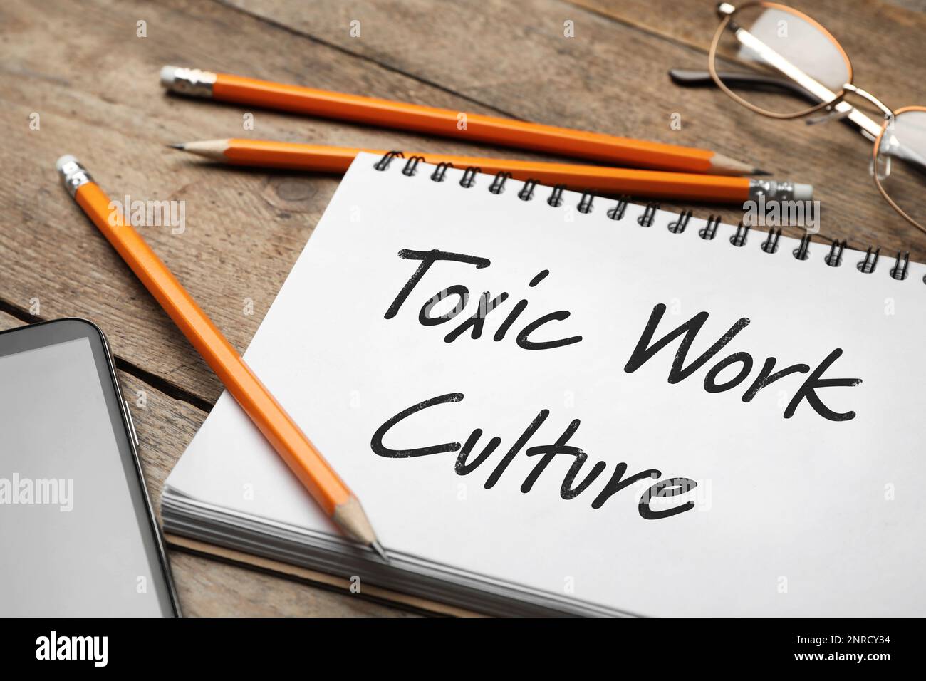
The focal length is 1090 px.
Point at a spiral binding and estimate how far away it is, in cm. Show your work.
Position in the image: (651, 214)
Edges: (380, 159), (925, 277)
Size in the image = sqrt((925 - 380)^2 + (277 - 159)^2) = 558 px
True size: about 15.3 cm
Depth = focal length * true size / size in the image = 1090 * 15.3 / 558 = 29.9 cm
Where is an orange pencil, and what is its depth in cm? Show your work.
Position in the image: (516, 167)
Edges: (182, 148), (808, 194)
Size in the image = sqrt((808 - 182)^2 + (194 - 148)^2) = 628 px
True size: about 18.1 cm
Depth = focal length * true size / size in the image = 1090 * 18.1 / 628 = 31.4 cm
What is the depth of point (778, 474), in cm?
26.1
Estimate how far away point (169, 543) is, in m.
0.264
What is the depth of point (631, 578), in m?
0.250
